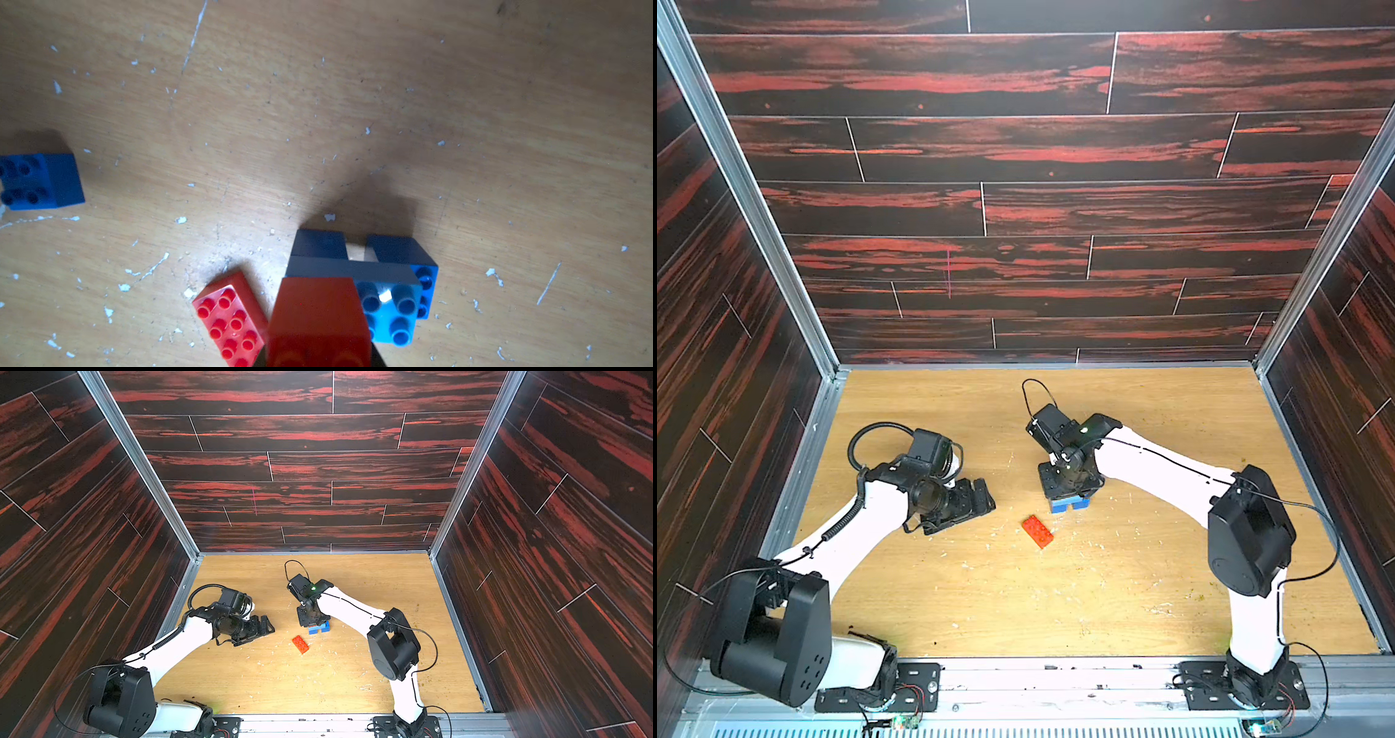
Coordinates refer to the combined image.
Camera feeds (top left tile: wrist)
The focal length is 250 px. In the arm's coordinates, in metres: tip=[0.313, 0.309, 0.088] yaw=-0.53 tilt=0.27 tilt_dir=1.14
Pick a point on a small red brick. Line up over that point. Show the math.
Small red brick: at (316, 332)
Where the gripper would land: (311, 356)
Gap right in the image: about 0.002 m
Gap up in the image: about 0.024 m
Image right, in the arm's axes = (cos(yaw), sin(yaw)) = (cos(-0.53), sin(-0.53)) = (0.863, -0.506)
Image up, in the arm's axes = (-sin(yaw), cos(yaw)) = (0.506, 0.863)
Move = gap right * image right + gap up * image up = 0.002 * (0.863, -0.506) + 0.024 * (0.506, 0.863) = (0.014, 0.020) m
New position = tip + move = (0.313, 0.309) + (0.014, 0.020) = (0.327, 0.329) m
Distance to move = sqrt(0.014^2 + 0.020^2) = 0.024 m
Lined up already (within 0.02 m)? 0.024 >= 0.02, so no
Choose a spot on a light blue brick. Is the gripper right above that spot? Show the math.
Light blue brick: at (391, 315)
Where the gripper would land: (311, 356)
Gap right in the image: about 0.036 m
Gap up in the image: about 0.005 m
Image right, in the arm's axes = (cos(yaw), sin(yaw)) = (cos(-0.53), sin(-0.53)) = (0.863, -0.506)
Image up, in the arm's axes = (-sin(yaw), cos(yaw)) = (0.506, 0.863)
Move = gap right * image right + gap up * image up = 0.036 * (0.863, -0.506) + 0.005 * (0.506, 0.863) = (0.034, -0.014) m
New position = tip + move = (0.313, 0.309) + (0.034, -0.014) = (0.347, 0.295) m
Distance to move = sqrt(0.034^2 + (-0.014)^2) = 0.037 m
Lined up (within 0.02 m)? 0.037 >= 0.02, so no
